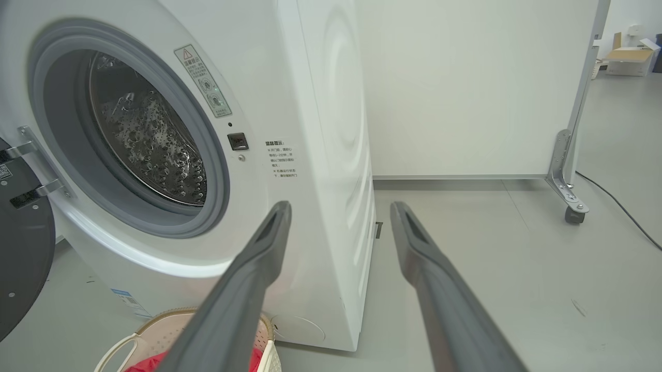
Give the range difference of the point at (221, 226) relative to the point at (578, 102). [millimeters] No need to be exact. -318 millimetres
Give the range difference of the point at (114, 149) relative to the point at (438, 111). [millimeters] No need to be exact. -336 millimetres
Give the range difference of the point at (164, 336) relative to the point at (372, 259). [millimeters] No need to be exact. -252 millimetres
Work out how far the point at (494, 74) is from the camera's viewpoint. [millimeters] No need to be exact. 753 millimetres
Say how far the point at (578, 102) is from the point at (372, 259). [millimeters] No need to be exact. 803 millimetres
